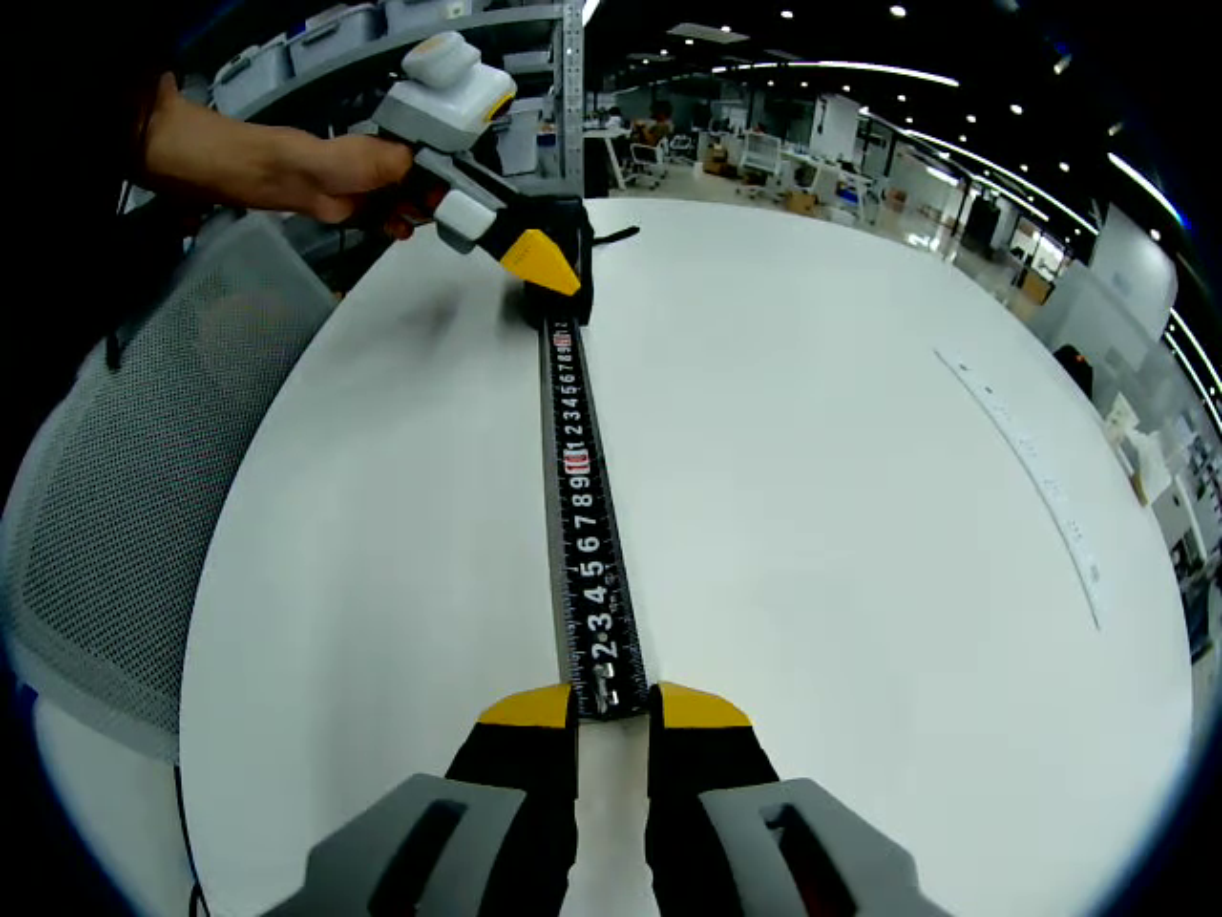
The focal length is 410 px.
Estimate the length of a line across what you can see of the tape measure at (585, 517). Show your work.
True size ≈ 2.3 cm
Edges: (553, 524), (613, 513)
Apparent size = sqrt((613 - 553)^2 + (524 - 513)^2) = 61 px
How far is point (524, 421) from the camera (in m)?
0.201
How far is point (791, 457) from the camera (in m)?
0.192
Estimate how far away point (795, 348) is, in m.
0.255
